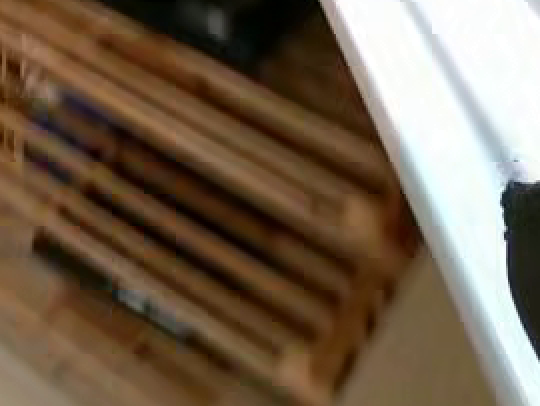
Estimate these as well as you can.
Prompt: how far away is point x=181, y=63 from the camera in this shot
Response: 61.9 cm

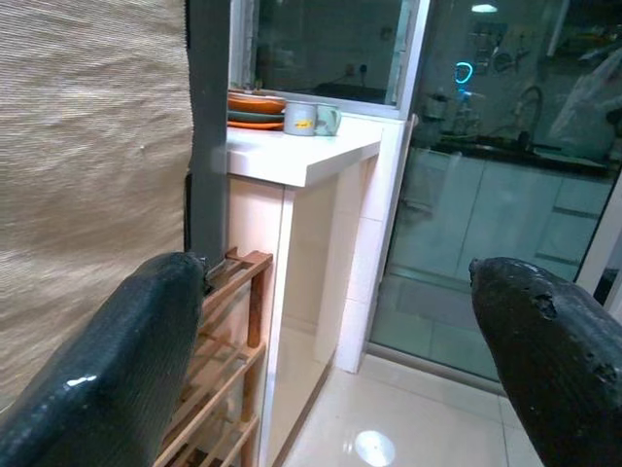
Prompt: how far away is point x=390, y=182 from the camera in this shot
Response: 102.6 cm

